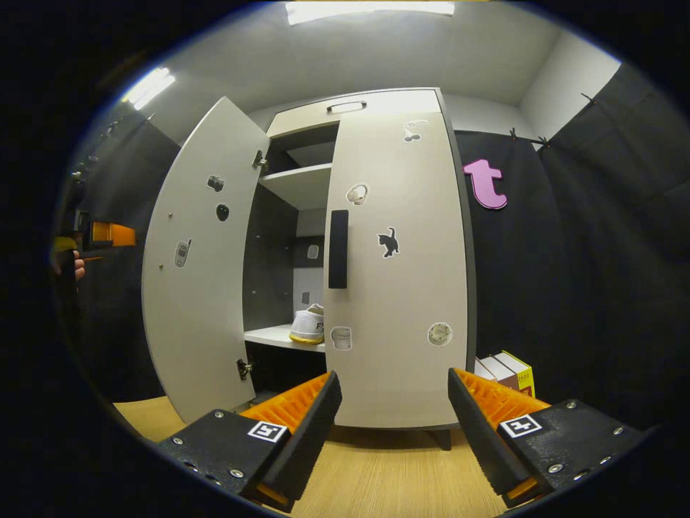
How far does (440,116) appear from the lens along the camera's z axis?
16.64 inches

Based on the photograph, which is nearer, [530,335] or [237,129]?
[237,129]

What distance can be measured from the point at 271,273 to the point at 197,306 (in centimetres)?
30.3

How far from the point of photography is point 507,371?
1.069ft

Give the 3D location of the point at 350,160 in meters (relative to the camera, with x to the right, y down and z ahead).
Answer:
(0.003, -0.239, 0.455)

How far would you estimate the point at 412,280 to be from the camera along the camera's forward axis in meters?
0.376

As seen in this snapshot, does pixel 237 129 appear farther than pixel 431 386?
Yes

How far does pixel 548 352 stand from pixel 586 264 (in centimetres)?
42.3

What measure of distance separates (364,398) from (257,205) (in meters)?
0.582

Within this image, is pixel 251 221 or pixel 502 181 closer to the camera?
pixel 251 221

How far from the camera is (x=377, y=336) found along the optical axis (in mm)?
377

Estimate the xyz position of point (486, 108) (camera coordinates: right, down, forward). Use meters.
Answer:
(1.089, -1.478, 1.257)

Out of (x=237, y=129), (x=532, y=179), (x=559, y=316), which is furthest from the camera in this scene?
(x=532, y=179)

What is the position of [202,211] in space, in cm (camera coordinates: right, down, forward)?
(-29.4, -10.8, 39.0)

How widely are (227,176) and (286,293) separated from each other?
1.497ft

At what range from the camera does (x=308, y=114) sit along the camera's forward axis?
1.804ft

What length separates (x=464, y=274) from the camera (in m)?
0.351

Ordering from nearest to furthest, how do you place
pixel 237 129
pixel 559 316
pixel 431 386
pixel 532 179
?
pixel 431 386 < pixel 237 129 < pixel 559 316 < pixel 532 179

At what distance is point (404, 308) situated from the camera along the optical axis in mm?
372

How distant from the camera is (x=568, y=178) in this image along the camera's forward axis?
0.562 meters

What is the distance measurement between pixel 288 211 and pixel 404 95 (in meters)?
0.557

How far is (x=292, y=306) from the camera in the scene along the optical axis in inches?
30.55

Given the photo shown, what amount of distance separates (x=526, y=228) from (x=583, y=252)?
27.8 cm
